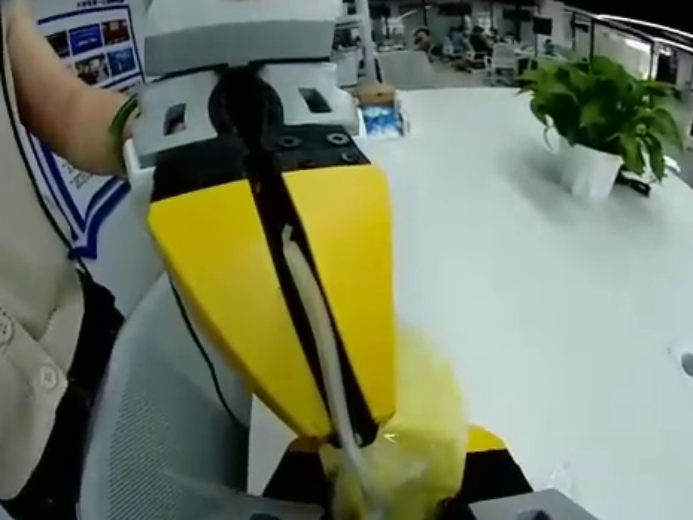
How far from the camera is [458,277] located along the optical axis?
0.442 meters

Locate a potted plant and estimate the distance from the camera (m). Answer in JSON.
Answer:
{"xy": [607, 118], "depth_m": 0.375}

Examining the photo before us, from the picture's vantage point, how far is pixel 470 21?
4235 millimetres

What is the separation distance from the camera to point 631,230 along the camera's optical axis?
0.435 m

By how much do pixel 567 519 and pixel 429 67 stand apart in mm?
3156

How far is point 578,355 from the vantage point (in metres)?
0.298

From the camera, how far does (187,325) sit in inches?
13.53

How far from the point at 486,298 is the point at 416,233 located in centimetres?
18.7

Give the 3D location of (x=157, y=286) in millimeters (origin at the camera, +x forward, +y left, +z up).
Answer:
(331, 230, -27)

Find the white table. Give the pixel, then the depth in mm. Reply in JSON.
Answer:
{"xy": [589, 274], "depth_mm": 385}

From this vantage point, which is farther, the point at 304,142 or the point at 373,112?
the point at 373,112

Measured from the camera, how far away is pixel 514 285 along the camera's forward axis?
40.6 centimetres

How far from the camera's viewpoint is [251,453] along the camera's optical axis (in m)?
0.303

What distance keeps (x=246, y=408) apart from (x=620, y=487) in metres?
0.459

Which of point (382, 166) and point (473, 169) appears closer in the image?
point (473, 169)

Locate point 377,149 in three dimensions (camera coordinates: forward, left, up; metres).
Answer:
(0.874, -0.083, 0.321)

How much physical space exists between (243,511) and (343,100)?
119mm

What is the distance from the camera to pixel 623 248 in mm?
407

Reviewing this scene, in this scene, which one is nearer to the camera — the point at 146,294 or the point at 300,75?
the point at 300,75
